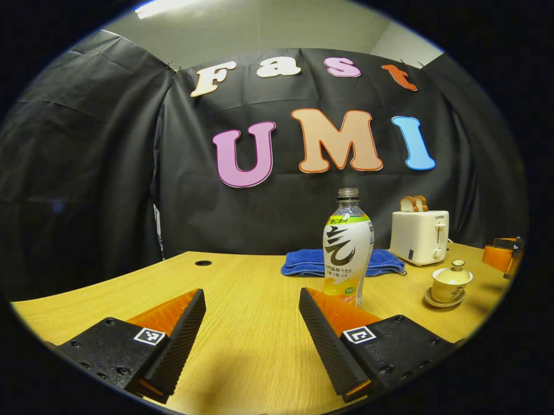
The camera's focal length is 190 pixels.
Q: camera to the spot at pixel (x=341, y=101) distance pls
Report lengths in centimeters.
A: I'd say 74.5 cm.
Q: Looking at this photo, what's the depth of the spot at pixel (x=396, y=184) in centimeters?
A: Its depth is about 72.4 cm.
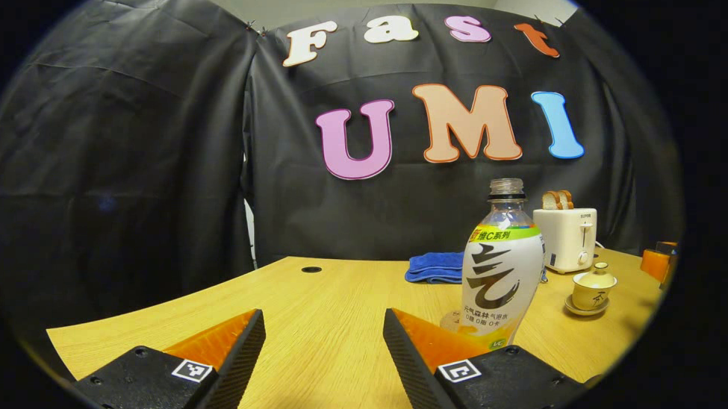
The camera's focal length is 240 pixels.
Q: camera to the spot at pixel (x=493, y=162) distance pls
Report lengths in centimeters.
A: I'd say 76.2 cm.
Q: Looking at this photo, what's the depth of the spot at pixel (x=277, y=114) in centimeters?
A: Its depth is about 84.3 cm.
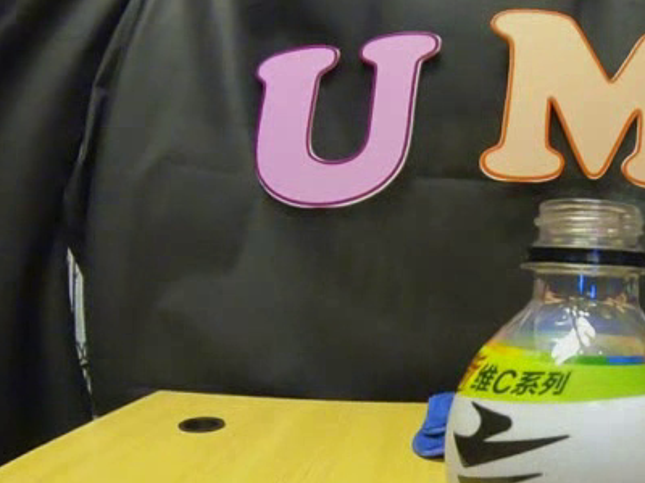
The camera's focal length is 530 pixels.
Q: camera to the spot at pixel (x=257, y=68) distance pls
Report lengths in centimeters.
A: I'd say 87.7 cm.
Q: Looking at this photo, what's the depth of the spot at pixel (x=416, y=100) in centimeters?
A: Its depth is about 79.2 cm.
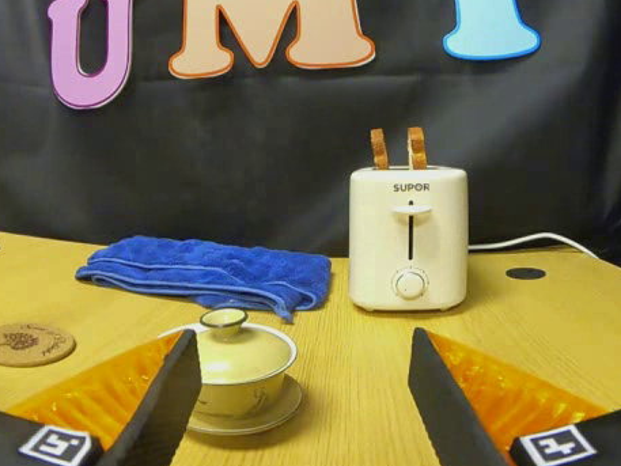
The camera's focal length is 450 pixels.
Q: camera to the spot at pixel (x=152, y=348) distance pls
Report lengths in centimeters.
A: I'd say 13.8 cm.
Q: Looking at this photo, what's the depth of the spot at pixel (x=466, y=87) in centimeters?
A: Its depth is about 74.9 cm.
